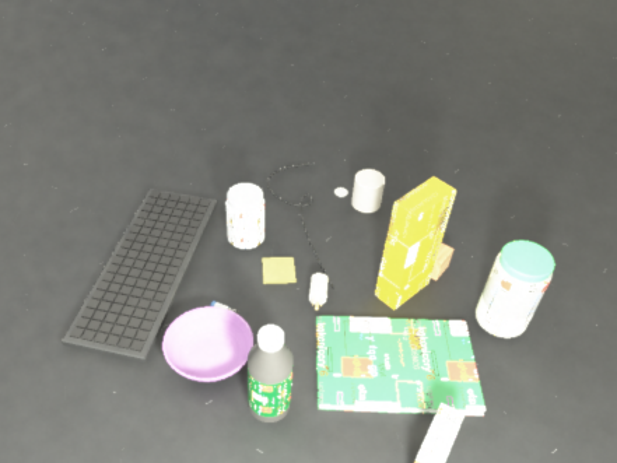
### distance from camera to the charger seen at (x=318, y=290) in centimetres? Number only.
96.7

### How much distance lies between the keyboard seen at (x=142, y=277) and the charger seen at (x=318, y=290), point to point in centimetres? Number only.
28.1

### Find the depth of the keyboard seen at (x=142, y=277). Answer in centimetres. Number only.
98.1

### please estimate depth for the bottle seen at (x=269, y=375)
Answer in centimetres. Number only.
75.5

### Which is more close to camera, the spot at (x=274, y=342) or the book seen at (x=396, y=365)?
spot at (x=274, y=342)

